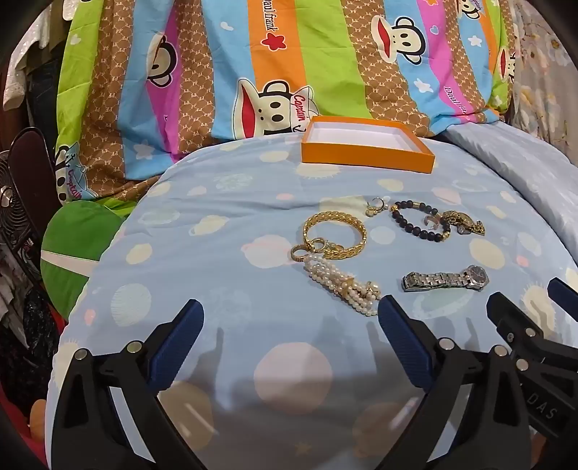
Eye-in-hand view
Of the open orange box at pixel (x=365, y=154) and the silver watch at pixel (x=446, y=280), nearest the camera position is the silver watch.
The gold watch at pixel (x=464, y=222) has a depth from the camera of 187 mm.
In terms of distance to the camera, between the striped cartoon-monkey blanket at pixel (x=253, y=72) and pixel (x=303, y=290) the larger belongs to the striped cartoon-monkey blanket at pixel (x=253, y=72).
Pixel (x=468, y=229) appears at a camera distance of 187 mm.
When pixel (x=393, y=323) and pixel (x=168, y=71) are compared by camera distance, the farther is pixel (x=168, y=71).
The straight-line distance between the open orange box at pixel (x=365, y=154) and the gold watch at pixel (x=464, y=222) is 168 mm.
The z-distance from the camera to pixel (x=395, y=184) is 259 mm.
Relative to the camera, pixel (x=396, y=99) sits at a depth of 461 mm.
